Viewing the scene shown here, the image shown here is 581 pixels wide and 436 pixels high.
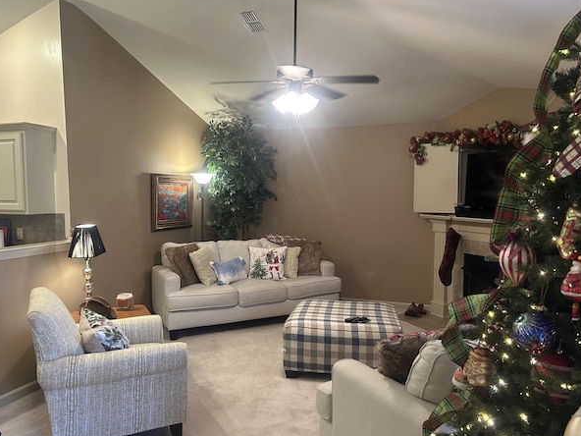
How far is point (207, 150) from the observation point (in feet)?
18.1

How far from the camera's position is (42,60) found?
380 centimetres

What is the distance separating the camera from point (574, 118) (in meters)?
1.12

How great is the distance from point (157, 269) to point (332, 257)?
238 centimetres

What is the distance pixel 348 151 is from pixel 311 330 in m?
2.97

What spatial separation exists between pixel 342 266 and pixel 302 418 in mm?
3151

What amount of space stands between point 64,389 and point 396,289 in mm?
4230

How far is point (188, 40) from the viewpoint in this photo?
4.20m

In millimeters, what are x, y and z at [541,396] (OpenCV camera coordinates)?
(672, 477, 1120)

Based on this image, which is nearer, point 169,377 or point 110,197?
point 169,377

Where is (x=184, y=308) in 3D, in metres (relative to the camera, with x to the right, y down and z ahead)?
(-1.07, 0.91, 4.23)

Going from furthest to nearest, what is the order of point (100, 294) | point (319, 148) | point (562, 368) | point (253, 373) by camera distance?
1. point (319, 148)
2. point (100, 294)
3. point (253, 373)
4. point (562, 368)

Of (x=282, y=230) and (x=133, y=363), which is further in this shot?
(x=282, y=230)

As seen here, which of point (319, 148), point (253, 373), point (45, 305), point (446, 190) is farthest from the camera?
point (319, 148)

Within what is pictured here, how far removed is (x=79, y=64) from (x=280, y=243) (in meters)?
2.85

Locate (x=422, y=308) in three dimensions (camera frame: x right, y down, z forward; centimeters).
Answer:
(162, 111, 515)

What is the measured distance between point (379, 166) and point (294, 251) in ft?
5.31

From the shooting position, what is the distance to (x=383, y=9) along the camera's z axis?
3.16 m

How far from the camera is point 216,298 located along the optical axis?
4350mm

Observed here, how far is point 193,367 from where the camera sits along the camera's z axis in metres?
3.59

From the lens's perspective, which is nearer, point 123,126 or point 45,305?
point 45,305

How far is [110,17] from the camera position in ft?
13.0

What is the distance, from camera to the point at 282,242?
5.29m
